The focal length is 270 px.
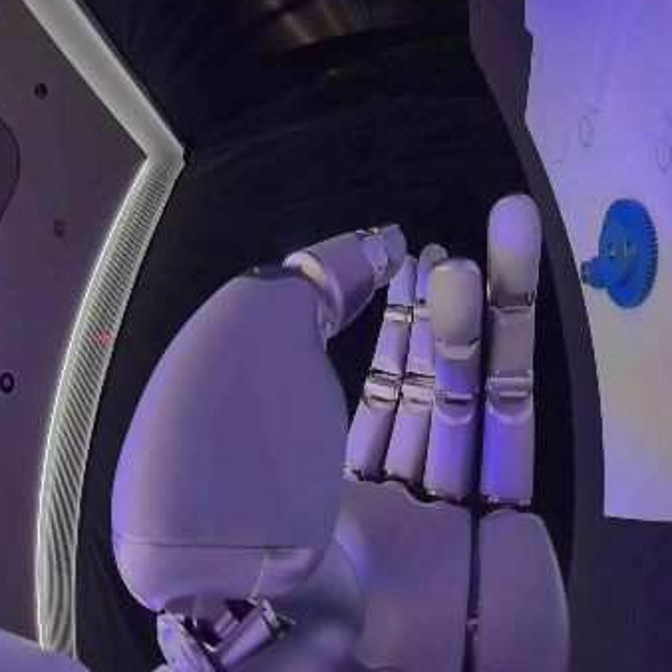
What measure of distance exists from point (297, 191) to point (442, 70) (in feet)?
2.551

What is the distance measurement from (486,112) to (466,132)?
0.437 ft

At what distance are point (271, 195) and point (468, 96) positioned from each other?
874 millimetres

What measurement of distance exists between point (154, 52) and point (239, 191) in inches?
32.67

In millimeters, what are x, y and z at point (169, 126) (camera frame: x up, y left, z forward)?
(996, 985, 1246)

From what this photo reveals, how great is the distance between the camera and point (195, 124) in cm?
127.8

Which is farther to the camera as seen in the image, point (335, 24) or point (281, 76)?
point (281, 76)

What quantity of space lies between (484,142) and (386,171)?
0.376 meters

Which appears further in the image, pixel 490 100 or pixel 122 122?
pixel 122 122

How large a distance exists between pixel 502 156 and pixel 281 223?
0.837 meters

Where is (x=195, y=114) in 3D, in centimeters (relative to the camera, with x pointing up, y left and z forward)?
(101.4, 79.9, 122.9)

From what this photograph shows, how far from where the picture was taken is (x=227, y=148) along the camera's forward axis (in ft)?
4.092

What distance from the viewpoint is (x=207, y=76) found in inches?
41.69

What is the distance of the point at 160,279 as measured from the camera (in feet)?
3.847

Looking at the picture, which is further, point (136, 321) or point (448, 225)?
point (136, 321)

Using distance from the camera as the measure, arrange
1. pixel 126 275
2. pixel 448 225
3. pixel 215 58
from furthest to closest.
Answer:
pixel 126 275 > pixel 215 58 > pixel 448 225

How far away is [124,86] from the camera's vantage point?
0.943 meters

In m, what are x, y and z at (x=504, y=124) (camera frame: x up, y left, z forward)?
(0.628, -0.636, 0.787)

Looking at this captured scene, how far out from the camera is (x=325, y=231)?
0.910 meters

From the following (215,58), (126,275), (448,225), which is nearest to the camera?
(448,225)

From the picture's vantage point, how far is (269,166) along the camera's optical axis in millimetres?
1093

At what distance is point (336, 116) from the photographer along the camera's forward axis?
1031mm

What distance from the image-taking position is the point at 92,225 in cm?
102.1
